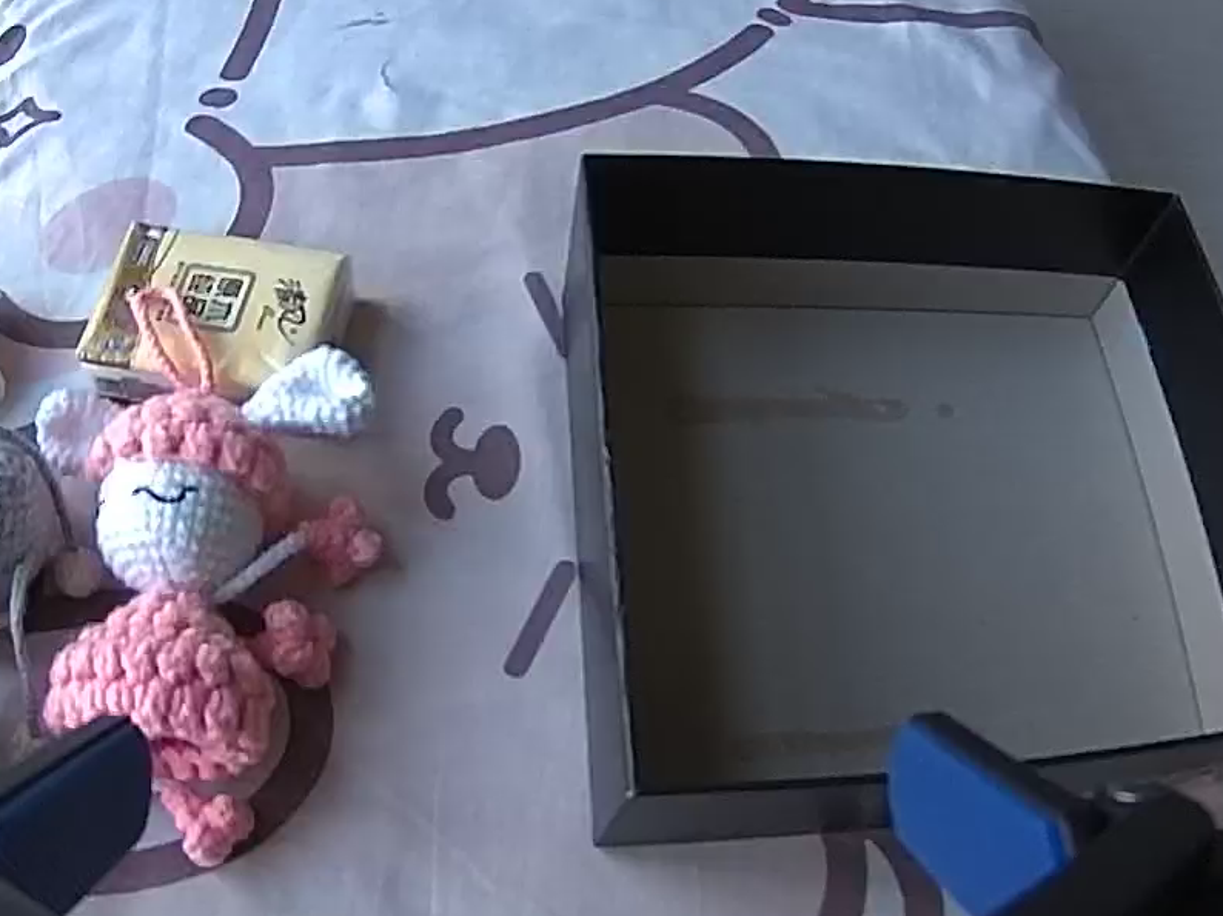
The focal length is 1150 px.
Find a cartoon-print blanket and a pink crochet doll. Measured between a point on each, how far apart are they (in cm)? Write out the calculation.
Cartoon-print blanket: at (356, 16), depth ~ 44.5 cm
Pink crochet doll: at (194, 494), depth ~ 28.3 cm
Gap in the image plane ~ 18.9 cm
Depth gap = 44.5 - 28.3 = 16.2 cm
Straight-line distance = sqrt(gap in the image plane**2 + depth gap**2) = sqrt(18.9**2 + 16.2**2) = 24.9 cm
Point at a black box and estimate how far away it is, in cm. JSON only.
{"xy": [912, 439], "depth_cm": 35.2}
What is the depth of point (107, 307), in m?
0.34
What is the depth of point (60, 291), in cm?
36.7
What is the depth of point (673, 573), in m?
0.33
